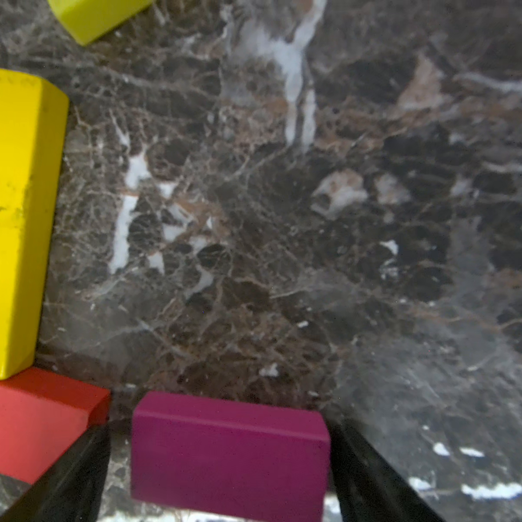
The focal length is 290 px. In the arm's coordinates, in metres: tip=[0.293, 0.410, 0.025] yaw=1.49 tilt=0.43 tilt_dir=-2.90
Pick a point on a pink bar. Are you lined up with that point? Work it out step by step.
Pink bar: pixel (226, 457)
Where the gripper would land: (219, 435)
Error right in the image ≈ 0.003 m
Error up in the image ≈ -0.003 m
Image right, in the arm's axes = (cos(yaw), sin(yaw)) = (cos(1.49), sin(1.49)) = (0.081, 0.997)
Image up, in the arm's axes = (-sin(yaw), cos(yaw)) = (-0.997, 0.081)
Move = error right × image right + error up × image up = 0.003 × (0.081, 0.997) + (-0.003) × (-0.997, 0.081) = (0.003, 0.003) m
Target = tip + move = (0.293, 0.410) + (0.003, 0.003) = (0.296, 0.413) m
Distance to move = √(0.003² + 0.003²) = 0.004 m
Lined up (within 0.02 m)? 0.004 < 0.02, so yes
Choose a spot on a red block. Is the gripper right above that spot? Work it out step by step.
Red block: pixel (9, 425)
Where the gripper would land: (219, 435)
Error right in the image ≈ -0.068 m
Error up in the image ≈ 0.001 m
Image right, in the arm's axes = (cos(yaw), sin(yaw)) = (cos(1.49), sin(1.49)) = (0.081, 0.997)
Image up, in the arm's axes = (-sin(yaw), cos(yaw)) = (-0.997, 0.081)
Move = error right × image right + error up × image up = -0.068 × (0.081, 0.997) + 0.001 × (-0.997, 0.081) = (-0.007, -0.068) m
Target = tip + move = (0.293, 0.410) + (-0.007, -0.068) = (0.286, 0.342) m
Distance to move = √((-0.007)² + (-0.068)²) = 0.068 m
Lined up (within 0.02 m)? 0.068 ≥ 0.02, so no
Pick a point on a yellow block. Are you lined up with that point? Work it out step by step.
Yellow block: pixel (9, 109)
Where the gripper would land: (219, 435)
Error right in the image ≈ -0.063 m
Error up in the image ≈ 0.094 m
Image right, in the arm's axes = (cos(yaw), sin(yaw)) = (cos(1.49), sin(1.49)) = (0.081, 0.997)
Image up, in the arm's axes = (-sin(yaw), cos(yaw)) = (-0.997, 0.081)
Move = error right × image right + error up × image up = -0.063 × (0.081, 0.997) + 0.094 × (-0.997, 0.081) = (-0.099, -0.055) m
Target = tip + move = (0.293, 0.410) + (-0.099, -0.055) = (0.194, 0.355) m
Distance to move = √((-0.099)² + (-0.055)²) = 0.113 m
Lined up (within 0.02 m)? 0.113 ≥ 0.02, so no
